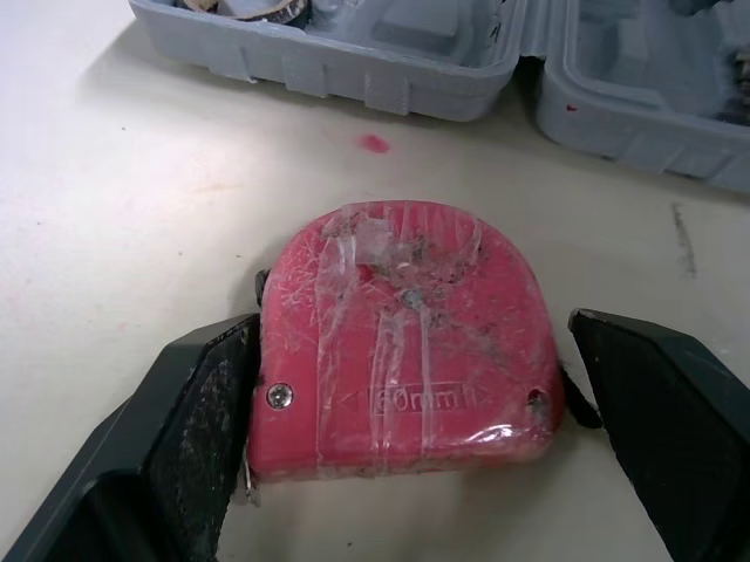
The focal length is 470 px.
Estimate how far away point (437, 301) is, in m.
0.09
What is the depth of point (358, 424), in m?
0.08
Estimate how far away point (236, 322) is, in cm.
9.0
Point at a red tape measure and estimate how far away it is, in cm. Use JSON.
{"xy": [404, 340], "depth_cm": 8.6}
